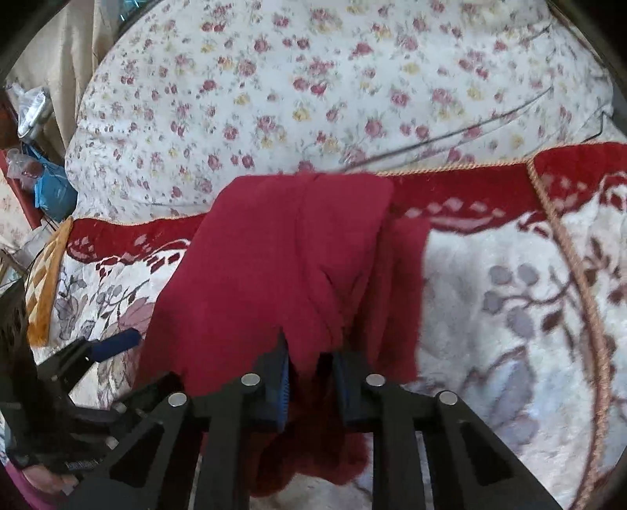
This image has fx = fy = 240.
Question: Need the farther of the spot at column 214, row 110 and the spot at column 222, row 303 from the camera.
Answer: the spot at column 214, row 110

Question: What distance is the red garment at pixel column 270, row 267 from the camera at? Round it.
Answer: ~15 centimetres

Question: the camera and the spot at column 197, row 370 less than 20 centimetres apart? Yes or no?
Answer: yes

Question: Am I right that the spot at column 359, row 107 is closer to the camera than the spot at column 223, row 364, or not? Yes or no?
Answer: no

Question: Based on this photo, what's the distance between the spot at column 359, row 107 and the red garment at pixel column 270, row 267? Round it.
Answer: ~26 centimetres

